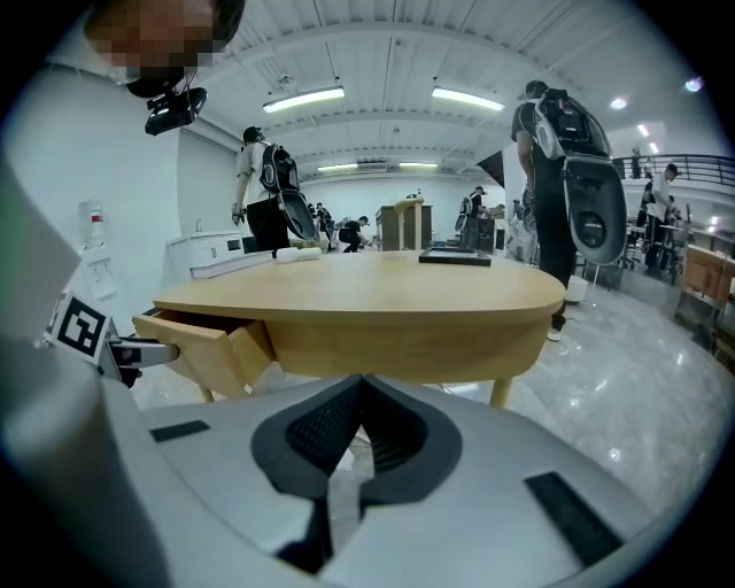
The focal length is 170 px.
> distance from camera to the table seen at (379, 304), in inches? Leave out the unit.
6.7
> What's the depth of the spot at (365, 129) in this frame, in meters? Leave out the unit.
3.050
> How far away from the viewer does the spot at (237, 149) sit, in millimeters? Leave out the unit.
2455
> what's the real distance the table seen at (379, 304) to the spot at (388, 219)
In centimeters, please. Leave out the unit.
146.8
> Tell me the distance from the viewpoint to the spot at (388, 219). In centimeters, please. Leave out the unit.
147.8
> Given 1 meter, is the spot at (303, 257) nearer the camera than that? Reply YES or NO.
YES.
